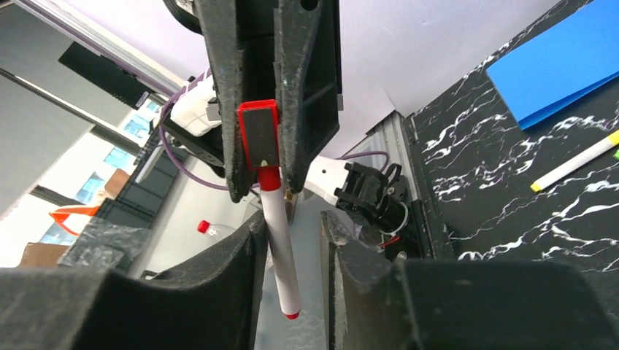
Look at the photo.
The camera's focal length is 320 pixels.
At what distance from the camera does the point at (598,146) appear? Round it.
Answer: Looks like 37cm.
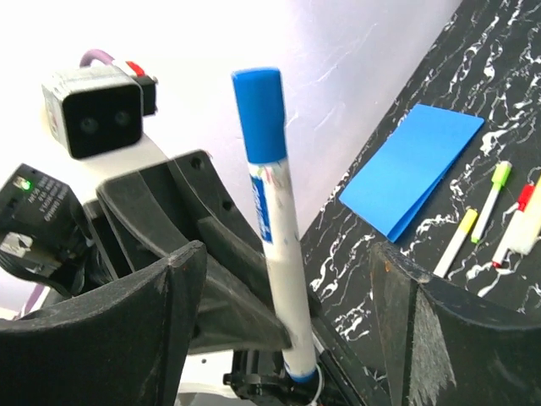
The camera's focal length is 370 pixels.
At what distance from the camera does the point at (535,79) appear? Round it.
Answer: Looks like 47cm.
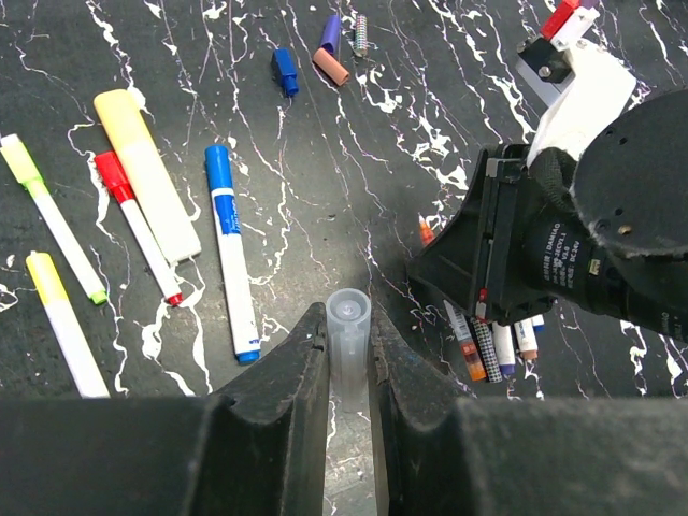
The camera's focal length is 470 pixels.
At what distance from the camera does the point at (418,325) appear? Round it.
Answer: Looks like 34cm.
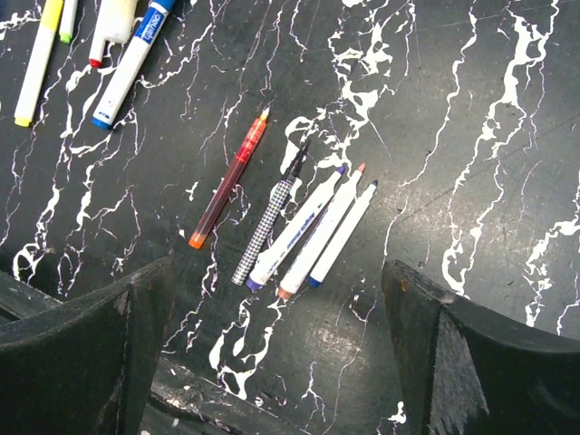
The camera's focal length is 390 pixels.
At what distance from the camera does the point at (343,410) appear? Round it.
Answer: Looks like 27cm.
